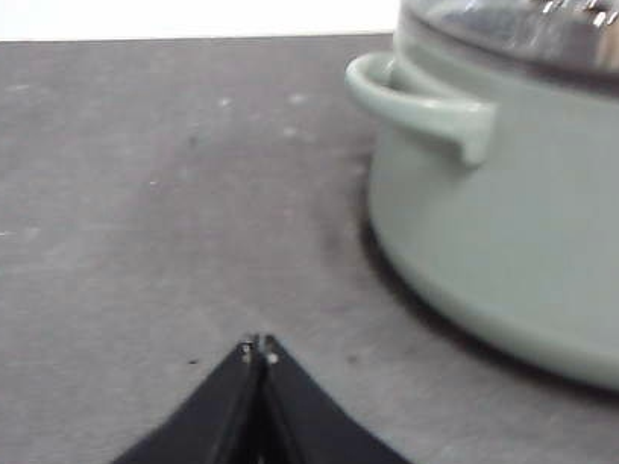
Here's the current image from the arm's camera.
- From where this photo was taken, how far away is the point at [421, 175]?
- 31 centimetres
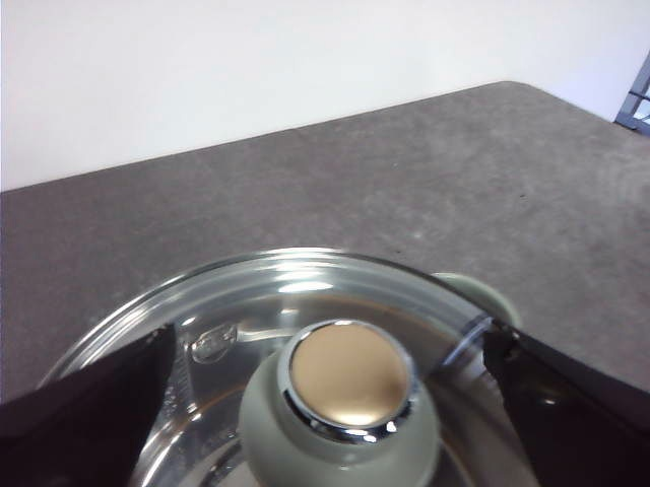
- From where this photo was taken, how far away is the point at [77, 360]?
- 22 centimetres
